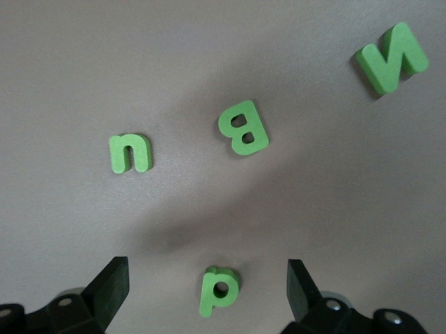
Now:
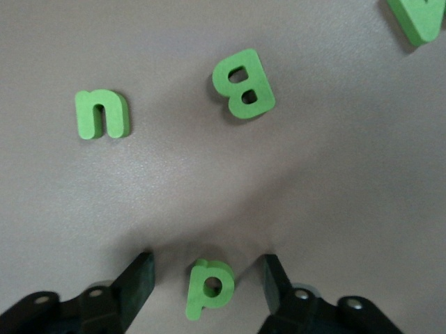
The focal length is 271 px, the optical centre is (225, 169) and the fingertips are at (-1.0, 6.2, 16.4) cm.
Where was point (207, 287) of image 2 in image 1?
[217, 290]
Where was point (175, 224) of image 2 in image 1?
[189, 238]
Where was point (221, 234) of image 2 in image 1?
[228, 246]
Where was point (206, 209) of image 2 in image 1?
[214, 227]
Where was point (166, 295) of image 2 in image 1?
[182, 297]
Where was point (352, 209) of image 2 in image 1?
[335, 225]
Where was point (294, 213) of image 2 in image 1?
[287, 229]
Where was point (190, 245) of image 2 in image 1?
[202, 255]
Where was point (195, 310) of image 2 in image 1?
[207, 309]
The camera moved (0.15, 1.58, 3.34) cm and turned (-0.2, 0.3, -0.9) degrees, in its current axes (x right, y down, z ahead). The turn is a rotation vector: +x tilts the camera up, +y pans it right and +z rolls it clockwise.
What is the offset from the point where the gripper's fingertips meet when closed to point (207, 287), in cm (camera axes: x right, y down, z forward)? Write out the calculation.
In image 1: (217, 290)
Lens distortion: small
Without the rotation = (217, 290) rotated by (0.2, -0.3, 0.9) degrees = (214, 289)
Parallax in x = 214 - 207 = 7 px, too small to triangulate
Depth by eye ≈ 15.1 cm
Right of the camera = (x - centre x) × depth / focal length = (207 - 225) × 15.1 / 271 = -1.0 cm
Down from the camera = (y - centre y) × depth / focal length = (287 - 169) × 15.1 / 271 = 6.6 cm
From the fingertips = (right, down, depth) - fingertips = (-1.0, 6.6, 15.1) - (-1.0, 6.2, 16.4) = (0.0, 0.4, -1.3) cm
Would closing now pinch that exact spot? yes
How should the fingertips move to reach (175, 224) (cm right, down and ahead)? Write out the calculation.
In image 1: (189, 238)
Lens distortion: small, but the shift is too small to rely on once the turn is undone
Depth by eye ≈ 14.6 cm
Right of the camera = (x - centre x) × depth / focal length = (175 - 225) × 14.6 / 271 = -2.7 cm
Down from the camera = (y - centre y) × depth / focal length = (224 - 169) × 14.6 / 271 = 3.0 cm
From the fingertips = (right, down, depth) - fingertips = (-2.7, 3.0, 14.6) - (-1.0, 6.2, 16.4) = (-1.7, -3.2, -1.8) cm
Would closing now pinch that exact spot? no
